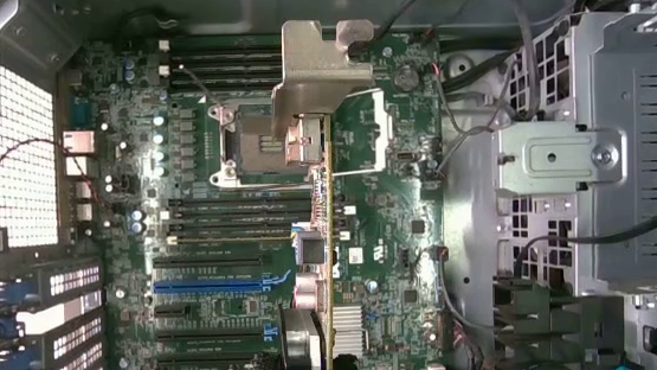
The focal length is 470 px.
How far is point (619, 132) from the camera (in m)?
0.32
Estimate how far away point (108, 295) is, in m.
0.39
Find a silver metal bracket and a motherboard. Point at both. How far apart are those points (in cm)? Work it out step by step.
Silver metal bracket: pixel (546, 158), depth ~ 31.2 cm
Motherboard: pixel (217, 233), depth ~ 38.7 cm
Offset in the image plane ~ 23.7 cm
Depth offset = 38.7 - 31.2 = 7.5 cm
Straight-line distance = sqrt(offset in the image plane**2 + depth offset**2) = sqrt(23.7**2 + 7.5**2) = 24.9 cm
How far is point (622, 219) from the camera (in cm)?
31.6
